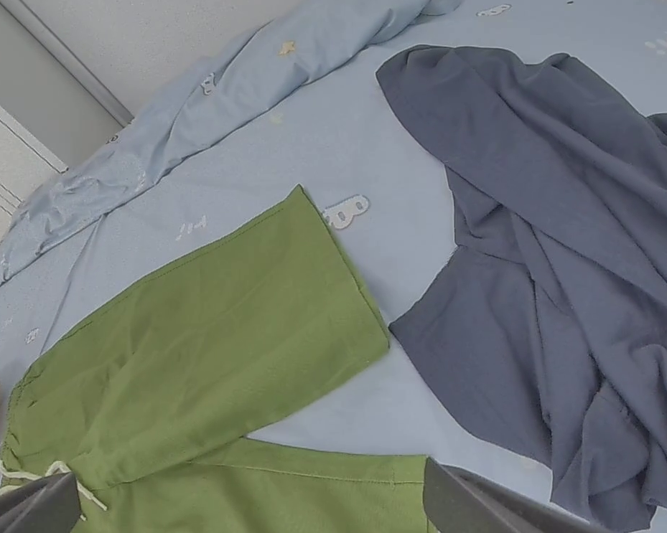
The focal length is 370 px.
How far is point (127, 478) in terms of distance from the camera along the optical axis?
24.2cm

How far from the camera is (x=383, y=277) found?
0.987 ft

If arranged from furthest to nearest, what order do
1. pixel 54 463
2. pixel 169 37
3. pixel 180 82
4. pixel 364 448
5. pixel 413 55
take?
pixel 169 37 → pixel 180 82 → pixel 413 55 → pixel 54 463 → pixel 364 448

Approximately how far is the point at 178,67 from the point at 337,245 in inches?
60.59

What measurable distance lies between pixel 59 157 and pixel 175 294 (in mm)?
1201

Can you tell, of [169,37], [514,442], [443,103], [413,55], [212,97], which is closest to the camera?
[514,442]

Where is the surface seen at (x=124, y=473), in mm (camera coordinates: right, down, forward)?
(-162, 168, 241)

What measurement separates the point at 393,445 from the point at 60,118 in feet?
5.369

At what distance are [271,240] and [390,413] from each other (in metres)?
0.217

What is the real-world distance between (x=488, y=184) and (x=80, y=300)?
1.914 feet

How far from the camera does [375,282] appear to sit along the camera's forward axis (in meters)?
0.301

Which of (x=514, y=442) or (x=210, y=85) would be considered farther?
(x=210, y=85)

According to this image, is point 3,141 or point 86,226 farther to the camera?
point 3,141

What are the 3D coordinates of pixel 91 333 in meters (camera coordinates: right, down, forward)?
(-0.309, 0.086, 0.408)

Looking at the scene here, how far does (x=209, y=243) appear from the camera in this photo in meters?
0.425

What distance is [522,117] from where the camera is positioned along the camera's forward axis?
319 mm

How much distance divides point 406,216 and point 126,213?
0.544m

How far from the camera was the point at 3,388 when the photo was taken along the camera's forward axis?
0.464m

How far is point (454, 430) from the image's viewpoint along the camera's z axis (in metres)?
0.208

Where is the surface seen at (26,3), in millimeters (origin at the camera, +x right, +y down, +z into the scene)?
(-1204, -1168, 1038)

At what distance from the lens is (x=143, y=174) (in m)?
0.646

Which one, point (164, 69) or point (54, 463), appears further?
point (164, 69)

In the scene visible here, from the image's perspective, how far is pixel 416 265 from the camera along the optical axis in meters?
0.295
